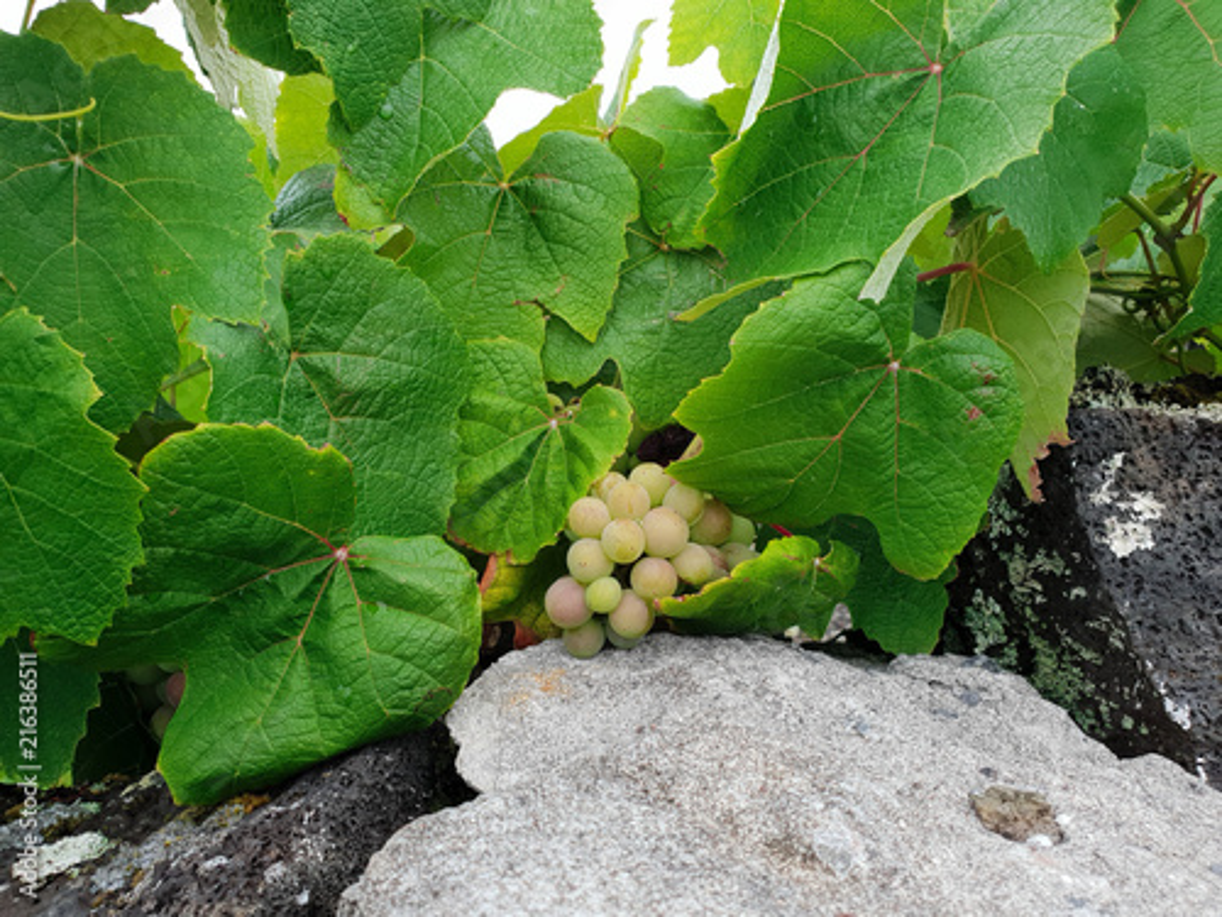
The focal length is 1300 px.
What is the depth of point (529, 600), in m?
0.59
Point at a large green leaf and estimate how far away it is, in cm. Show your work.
Pixel: (282, 612)
Opposite edges: (145, 460), (404, 729)
Size in pixels = √((404 - 145)² + (729 - 460)²) = 373 px
True size ≈ 14.6 cm
Depth = focal length × true size / size in pixels = 1300 × 14.6 / 373 = 50.9 cm
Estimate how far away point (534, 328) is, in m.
0.59
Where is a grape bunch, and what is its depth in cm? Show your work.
Pixel: (639, 556)
Opposite edges: (553, 622), (717, 500)
Size in pixels = √((717 - 553)² + (622 - 500)²) = 204 px
True size ≈ 8.7 cm
Depth = focal length × true size / size in pixels = 1300 × 8.7 / 204 = 55.4 cm
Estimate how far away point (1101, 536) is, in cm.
58.6
